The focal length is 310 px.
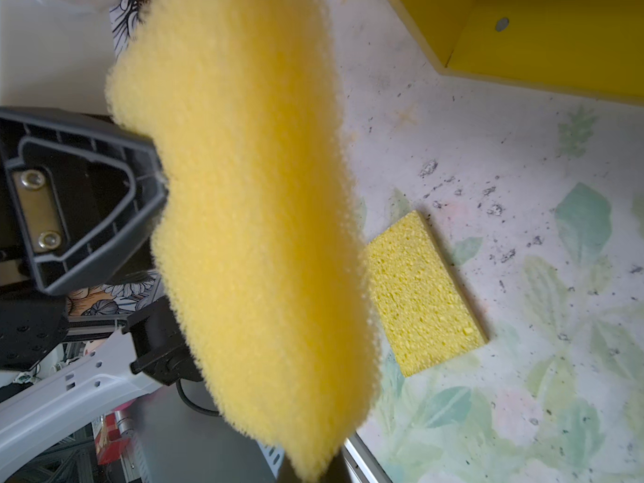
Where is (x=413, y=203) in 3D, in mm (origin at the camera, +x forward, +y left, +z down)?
(308, -88, -33)

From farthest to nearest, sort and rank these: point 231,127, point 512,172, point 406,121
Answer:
point 406,121 > point 512,172 > point 231,127

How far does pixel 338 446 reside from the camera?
73 millimetres

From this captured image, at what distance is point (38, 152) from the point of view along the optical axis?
0.105m

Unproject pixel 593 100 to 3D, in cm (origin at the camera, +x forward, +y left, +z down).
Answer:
(23.0, -19.0, -9.2)

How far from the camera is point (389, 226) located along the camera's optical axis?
32.3 cm

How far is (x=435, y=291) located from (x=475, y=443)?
11.7cm

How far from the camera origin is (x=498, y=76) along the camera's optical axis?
0.262 m

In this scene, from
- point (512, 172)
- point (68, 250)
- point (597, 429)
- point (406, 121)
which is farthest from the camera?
point (406, 121)

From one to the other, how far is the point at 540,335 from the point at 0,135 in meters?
0.313

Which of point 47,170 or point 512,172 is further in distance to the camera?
point 512,172

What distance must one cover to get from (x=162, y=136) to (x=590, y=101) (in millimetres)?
283

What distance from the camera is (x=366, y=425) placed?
31.2 cm

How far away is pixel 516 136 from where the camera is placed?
258 millimetres

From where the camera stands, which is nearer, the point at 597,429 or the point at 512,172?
the point at 597,429

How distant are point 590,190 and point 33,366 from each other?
0.412m

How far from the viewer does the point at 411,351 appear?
277 mm

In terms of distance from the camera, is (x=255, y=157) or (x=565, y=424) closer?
(x=255, y=157)

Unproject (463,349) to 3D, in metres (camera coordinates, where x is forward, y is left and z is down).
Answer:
(0.250, -0.112, 0.081)

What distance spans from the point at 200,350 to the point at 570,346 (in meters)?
0.249

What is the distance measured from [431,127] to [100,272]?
0.952 feet

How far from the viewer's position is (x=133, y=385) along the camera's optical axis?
299 millimetres

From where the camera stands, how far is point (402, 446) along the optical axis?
11.27 inches
